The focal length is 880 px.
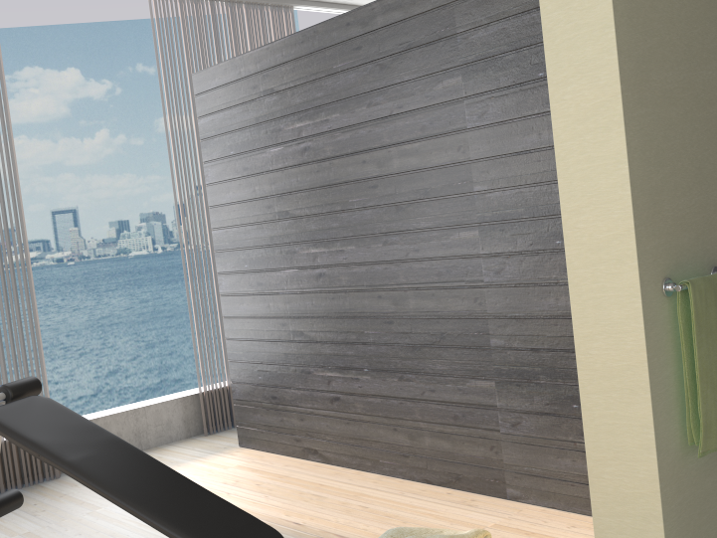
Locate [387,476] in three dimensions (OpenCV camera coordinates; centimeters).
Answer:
(14, 98, 413)

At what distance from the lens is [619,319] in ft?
6.87

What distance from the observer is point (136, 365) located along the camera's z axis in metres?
33.4

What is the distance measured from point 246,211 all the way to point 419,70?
147 centimetres

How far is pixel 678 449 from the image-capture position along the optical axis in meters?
2.13

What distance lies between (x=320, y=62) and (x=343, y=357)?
141cm

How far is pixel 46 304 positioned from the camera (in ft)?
107

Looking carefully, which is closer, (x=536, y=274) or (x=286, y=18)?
(x=536, y=274)

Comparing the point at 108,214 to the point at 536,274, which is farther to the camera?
the point at 108,214

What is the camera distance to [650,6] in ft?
6.95

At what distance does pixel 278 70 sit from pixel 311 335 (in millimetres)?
1333

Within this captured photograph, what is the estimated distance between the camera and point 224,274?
4990 millimetres

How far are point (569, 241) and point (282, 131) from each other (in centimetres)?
250

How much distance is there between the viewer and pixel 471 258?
3.59m

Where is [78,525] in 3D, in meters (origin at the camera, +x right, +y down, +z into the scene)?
(-1.26, 1.15, 3.95)

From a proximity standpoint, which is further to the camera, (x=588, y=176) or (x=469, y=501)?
(x=469, y=501)

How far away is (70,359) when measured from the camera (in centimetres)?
3294

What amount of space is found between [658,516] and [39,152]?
33255mm

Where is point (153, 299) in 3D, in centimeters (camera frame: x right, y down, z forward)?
(-775, 117, 3347)

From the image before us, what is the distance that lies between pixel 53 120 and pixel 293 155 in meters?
30.7

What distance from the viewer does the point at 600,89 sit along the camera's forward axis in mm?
2059

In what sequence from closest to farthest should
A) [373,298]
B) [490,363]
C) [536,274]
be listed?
[536,274]
[490,363]
[373,298]

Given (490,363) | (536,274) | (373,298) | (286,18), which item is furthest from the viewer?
(286,18)
